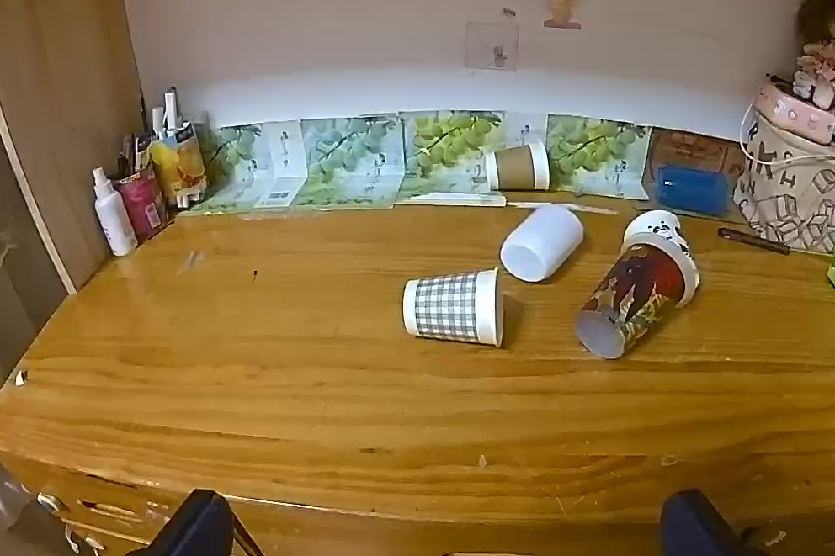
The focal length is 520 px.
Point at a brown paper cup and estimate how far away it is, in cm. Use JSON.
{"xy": [518, 166], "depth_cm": 66.5}
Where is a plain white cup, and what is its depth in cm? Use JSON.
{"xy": [543, 241], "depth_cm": 52.6}
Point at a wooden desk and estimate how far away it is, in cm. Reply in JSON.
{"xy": [272, 391], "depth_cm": 44.9}
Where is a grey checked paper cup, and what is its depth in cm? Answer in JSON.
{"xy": [453, 309], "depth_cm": 44.6}
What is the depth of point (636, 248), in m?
0.474
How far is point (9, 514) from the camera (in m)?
0.532
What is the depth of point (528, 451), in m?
0.399
